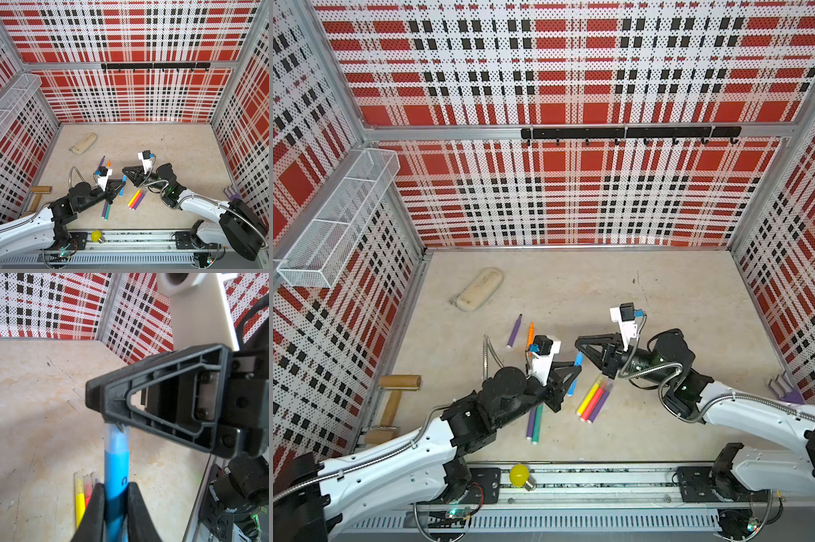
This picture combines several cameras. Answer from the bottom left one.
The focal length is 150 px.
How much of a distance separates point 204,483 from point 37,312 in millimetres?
786

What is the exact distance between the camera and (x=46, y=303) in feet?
1.786

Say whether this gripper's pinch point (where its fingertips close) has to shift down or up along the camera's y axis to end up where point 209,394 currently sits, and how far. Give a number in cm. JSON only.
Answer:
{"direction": "up", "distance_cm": 5.7}

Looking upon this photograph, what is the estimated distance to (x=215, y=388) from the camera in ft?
0.333

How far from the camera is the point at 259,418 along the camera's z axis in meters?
0.098

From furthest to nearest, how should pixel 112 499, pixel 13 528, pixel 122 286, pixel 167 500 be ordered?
1. pixel 122 286
2. pixel 167 500
3. pixel 13 528
4. pixel 112 499

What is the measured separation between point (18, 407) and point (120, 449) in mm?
345

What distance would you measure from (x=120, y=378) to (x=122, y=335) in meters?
0.787

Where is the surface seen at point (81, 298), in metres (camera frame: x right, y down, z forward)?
(-0.237, -0.453, 0.639)

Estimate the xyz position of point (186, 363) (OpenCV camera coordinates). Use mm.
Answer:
(30, -25, 95)

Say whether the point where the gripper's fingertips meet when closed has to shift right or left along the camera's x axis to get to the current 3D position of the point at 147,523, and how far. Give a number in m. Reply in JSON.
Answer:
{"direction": "right", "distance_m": 0.017}

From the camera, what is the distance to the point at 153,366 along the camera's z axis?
0.083 m

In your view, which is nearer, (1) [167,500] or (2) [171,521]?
(2) [171,521]

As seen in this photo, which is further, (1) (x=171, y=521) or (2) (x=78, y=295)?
(2) (x=78, y=295)

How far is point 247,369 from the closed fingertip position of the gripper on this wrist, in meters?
0.110

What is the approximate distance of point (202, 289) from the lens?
0.113 m

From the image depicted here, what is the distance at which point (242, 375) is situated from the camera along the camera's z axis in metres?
0.107

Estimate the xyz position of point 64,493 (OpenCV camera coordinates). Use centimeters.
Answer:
(-12.3, 14.1, 25.2)

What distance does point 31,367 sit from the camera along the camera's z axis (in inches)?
16.61

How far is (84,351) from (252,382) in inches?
25.58

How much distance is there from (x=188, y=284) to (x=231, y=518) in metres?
0.455

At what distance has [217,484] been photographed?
400 mm

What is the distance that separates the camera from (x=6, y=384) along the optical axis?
33.8 centimetres

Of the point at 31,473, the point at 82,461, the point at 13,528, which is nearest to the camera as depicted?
the point at 13,528

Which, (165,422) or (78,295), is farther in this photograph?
(78,295)

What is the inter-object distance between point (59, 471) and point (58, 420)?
120 millimetres

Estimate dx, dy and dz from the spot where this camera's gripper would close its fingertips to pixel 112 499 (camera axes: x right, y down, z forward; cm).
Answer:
(0.2, -0.7, -2.0)
